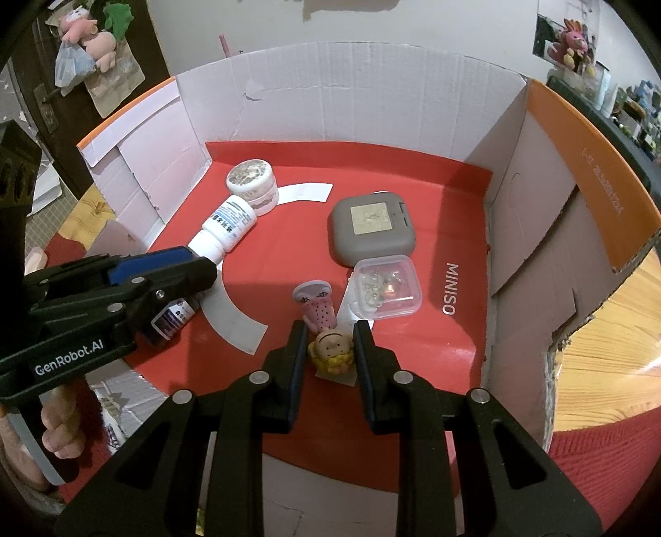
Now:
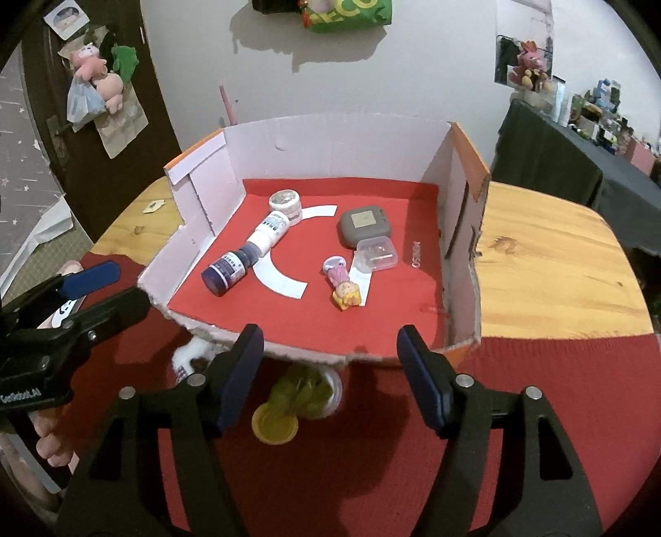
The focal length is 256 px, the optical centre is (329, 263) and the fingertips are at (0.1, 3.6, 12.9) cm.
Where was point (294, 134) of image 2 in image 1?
[272, 75]
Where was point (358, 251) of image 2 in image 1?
[356, 275]
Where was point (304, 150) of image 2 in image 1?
[285, 101]
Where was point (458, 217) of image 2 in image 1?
[536, 247]
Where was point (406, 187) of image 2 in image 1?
[442, 166]
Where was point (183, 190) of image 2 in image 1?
[110, 171]
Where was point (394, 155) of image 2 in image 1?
[427, 115]
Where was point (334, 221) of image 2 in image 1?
[325, 211]
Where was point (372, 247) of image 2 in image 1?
[381, 272]
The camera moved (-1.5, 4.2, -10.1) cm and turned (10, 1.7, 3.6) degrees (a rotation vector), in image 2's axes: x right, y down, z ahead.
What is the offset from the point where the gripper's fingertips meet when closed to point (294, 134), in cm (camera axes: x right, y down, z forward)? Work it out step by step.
Same point in image 1: (272, 75)
Lens distortion: too large to triangulate
Estimated depth ~ 26.9 cm
Right of the camera ~ -4.0 cm
Down from the camera ~ -15.1 cm
From the fingertips = (right, down, depth) - fingertips = (-4.0, -15.1, 26.9) - (0.1, 3.6, 12.9) = (-4.1, -18.7, 14.0) cm
If I closed now, would that point be between the fingertips? no
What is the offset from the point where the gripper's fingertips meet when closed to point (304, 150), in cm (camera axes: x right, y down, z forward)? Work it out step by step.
Same point in image 1: (285, 101)
Lens distortion: too large to triangulate
Estimated depth ~ 28.2 cm
Right of the camera ~ -2.9 cm
Down from the camera ~ -13.4 cm
From the fingertips = (right, down, depth) - fingertips = (-2.9, -13.4, 28.2) - (0.1, 3.6, 12.9) = (-3.0, -17.0, 15.3) cm
If I closed now, would that point be between the fingertips? no
